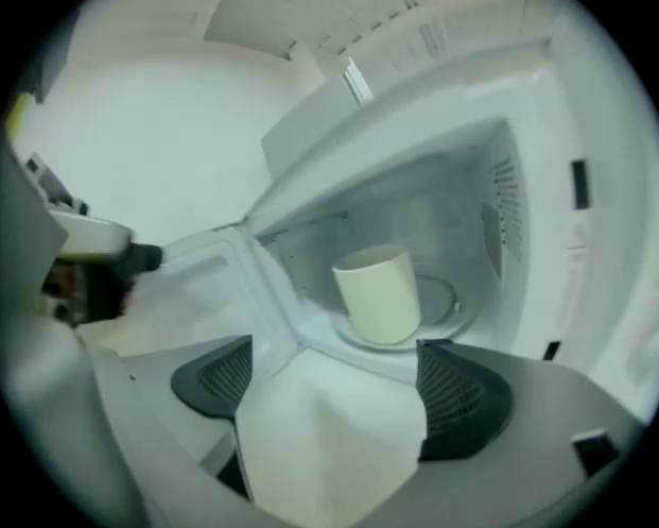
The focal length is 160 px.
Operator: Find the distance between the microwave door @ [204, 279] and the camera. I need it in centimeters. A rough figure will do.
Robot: about 19 cm
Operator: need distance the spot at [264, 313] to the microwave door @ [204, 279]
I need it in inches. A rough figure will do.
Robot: about 4 in
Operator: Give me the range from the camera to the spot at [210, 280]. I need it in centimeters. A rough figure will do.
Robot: about 19 cm
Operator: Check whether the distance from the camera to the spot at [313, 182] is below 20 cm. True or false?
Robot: true
